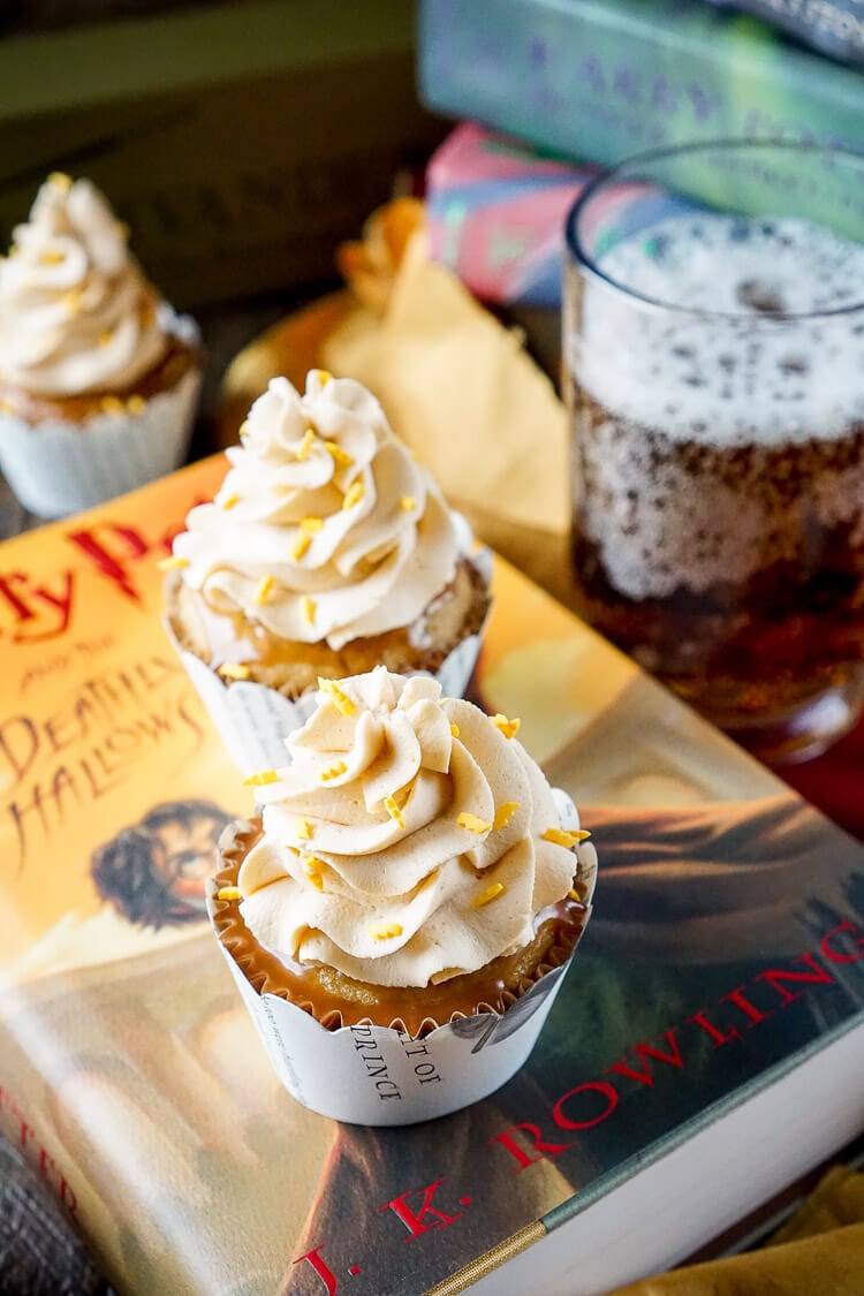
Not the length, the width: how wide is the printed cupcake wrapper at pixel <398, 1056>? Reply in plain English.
Around 2.3 in, I'd say.
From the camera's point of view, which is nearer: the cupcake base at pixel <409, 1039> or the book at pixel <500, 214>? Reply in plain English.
Pretty sure it's the cupcake base.
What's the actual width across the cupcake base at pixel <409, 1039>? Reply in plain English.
It measures about 2.5 in.
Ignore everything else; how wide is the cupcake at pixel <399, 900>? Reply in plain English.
That'd be about 2.7 in.
